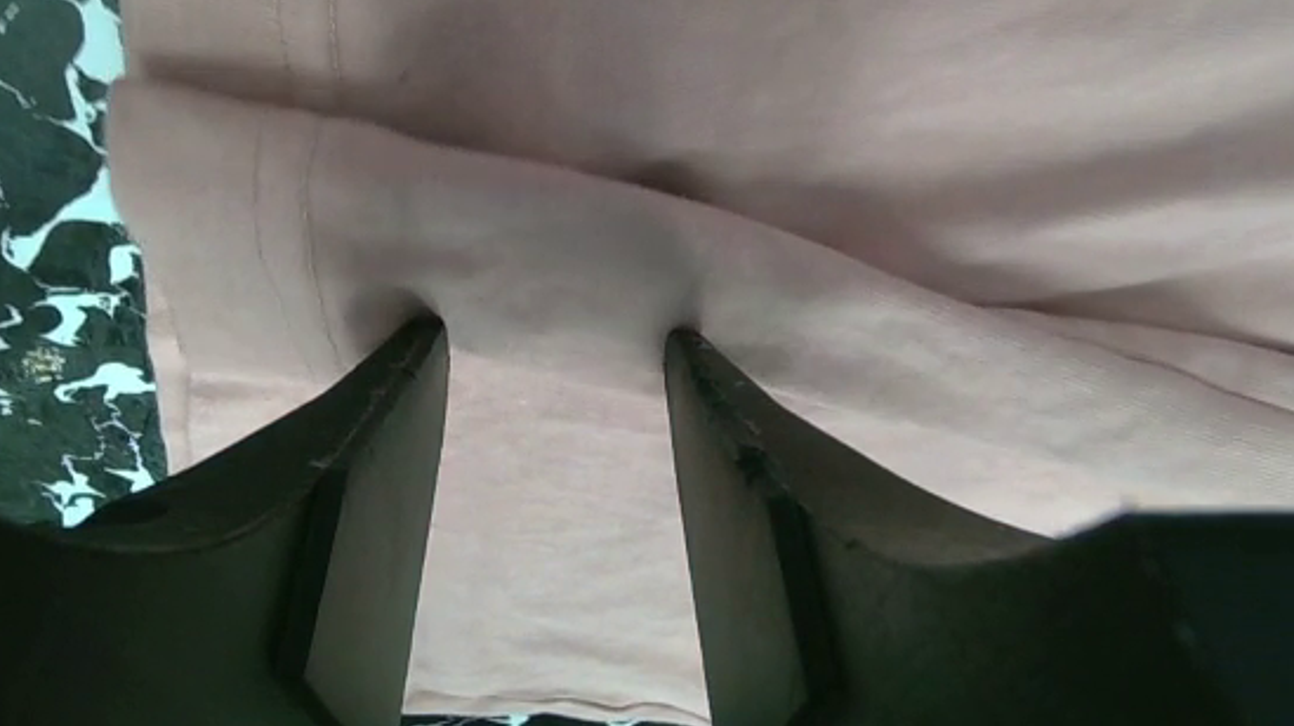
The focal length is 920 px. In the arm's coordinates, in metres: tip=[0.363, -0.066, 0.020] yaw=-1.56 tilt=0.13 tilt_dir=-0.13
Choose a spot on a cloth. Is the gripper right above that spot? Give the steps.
Cloth: at (833, 10)
Spot straight below the gripper: (555, 349)
Error right in the picture ≈ 0.035 m
Error up in the picture ≈ 0.058 m
Picture right, in the arm's axes = (cos(yaw), sin(yaw)) = (cos(-1.56), sin(-1.56)) = (0.011, -1.000)
Picture up, in the arm's axes = (-sin(yaw), cos(yaw)) = (1.000, 0.011)
Move = error right × picture right + error up × picture up = 0.035 × (0.011, -1.000) + 0.058 × (1.000, 0.011) = (0.058, -0.034) m
Target = tip + move = (0.363, -0.066) + (0.058, -0.034) = (0.421, -0.100) m
Length of the move = √(0.058² + (-0.034)²) = 0.067 m
Lined up (within 0.02 m)? 0.067 ≥ 0.02, so no
